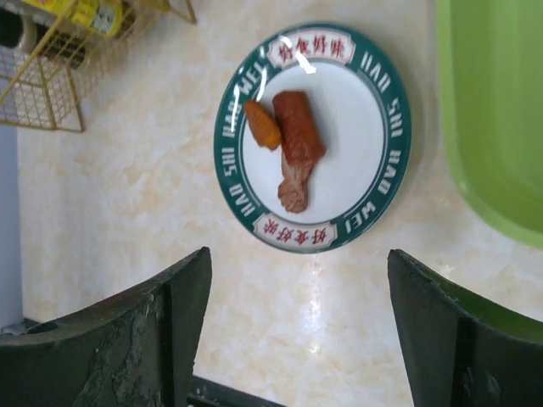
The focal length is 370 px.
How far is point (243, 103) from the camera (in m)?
0.364
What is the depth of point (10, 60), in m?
0.682
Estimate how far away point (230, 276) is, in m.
0.399
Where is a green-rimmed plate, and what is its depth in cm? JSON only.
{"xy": [320, 59], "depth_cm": 32.5}
